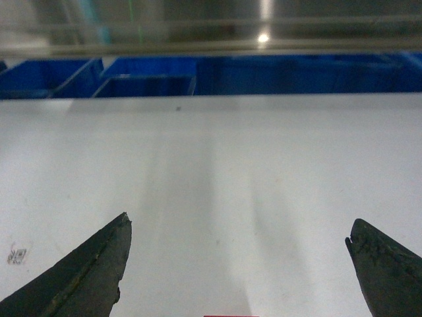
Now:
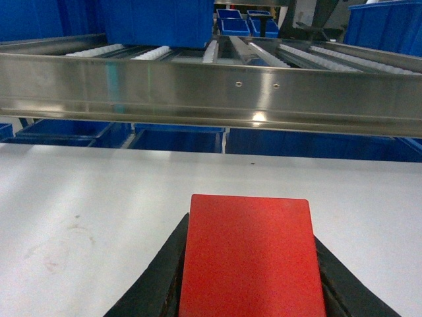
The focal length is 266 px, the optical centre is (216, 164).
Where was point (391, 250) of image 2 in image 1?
hidden
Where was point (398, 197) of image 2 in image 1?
[379, 146]
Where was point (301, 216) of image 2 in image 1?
moved
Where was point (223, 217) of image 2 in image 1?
moved
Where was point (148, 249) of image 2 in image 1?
out of view
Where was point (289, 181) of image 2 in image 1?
[220, 130]
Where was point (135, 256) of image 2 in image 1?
out of view
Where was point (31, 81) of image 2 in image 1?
out of view
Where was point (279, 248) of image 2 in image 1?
moved
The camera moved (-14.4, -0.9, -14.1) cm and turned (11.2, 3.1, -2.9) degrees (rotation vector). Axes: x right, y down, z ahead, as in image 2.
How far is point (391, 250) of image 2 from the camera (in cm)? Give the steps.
Match in image 1: hidden, so can't triangulate
Depth by eye ≈ 37.4 cm
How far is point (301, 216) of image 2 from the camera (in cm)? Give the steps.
Match in image 1: it moved, so can't triangulate
Depth by eye ≈ 7.5 cm
